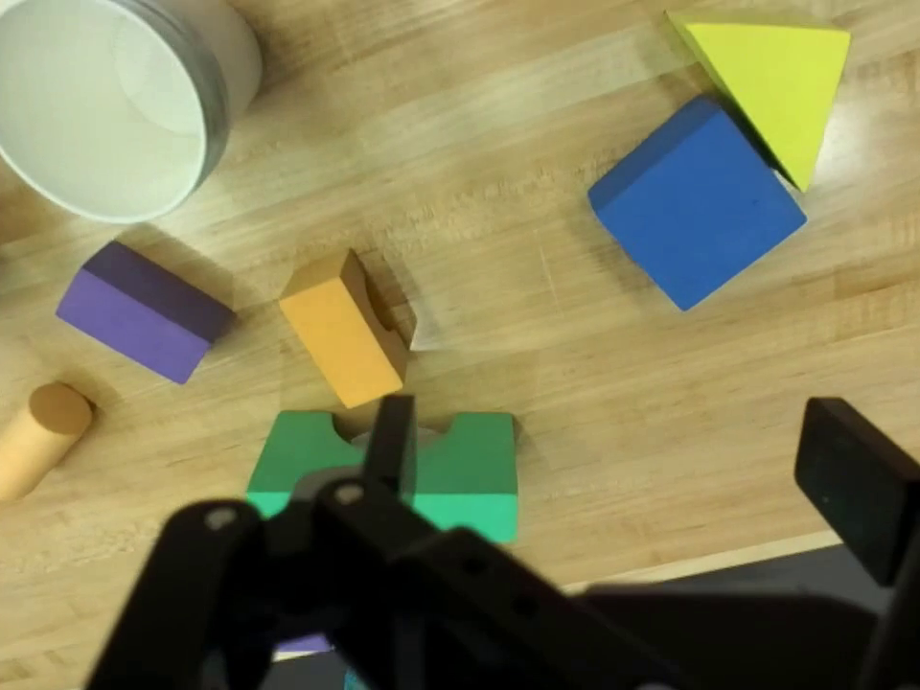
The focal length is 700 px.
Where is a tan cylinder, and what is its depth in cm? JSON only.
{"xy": [33, 442], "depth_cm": 42.5}
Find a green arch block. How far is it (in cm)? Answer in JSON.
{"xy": [464, 470], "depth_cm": 40.8}
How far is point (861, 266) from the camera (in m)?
0.398
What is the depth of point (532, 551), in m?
0.525
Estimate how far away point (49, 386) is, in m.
0.440
